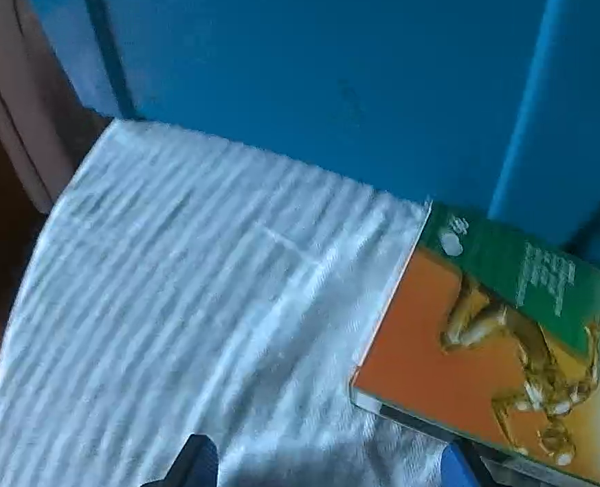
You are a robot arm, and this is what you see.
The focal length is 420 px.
How far into the scene is the point at column 137, row 456, counting from the camera?
Answer:
11.7 centimeters
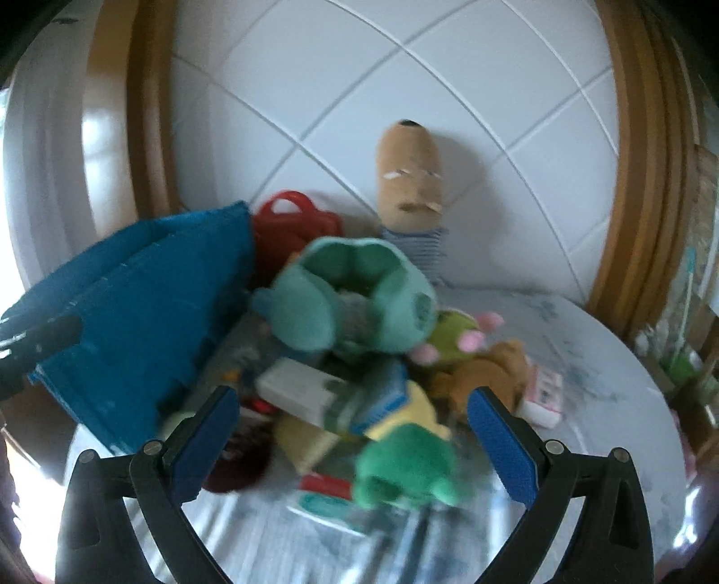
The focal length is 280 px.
How far into the scene is the point at column 492, row 123, counting from the camera?
Answer:
57.6 centimeters
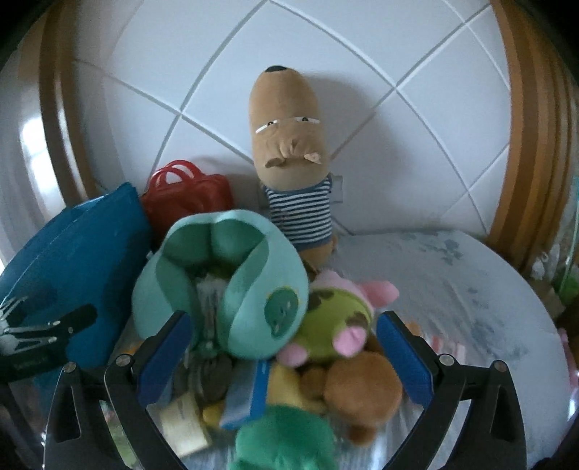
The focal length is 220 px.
How far into the scene is the point at column 454, row 214, counting from the camera?
Answer:
60.0 centimeters
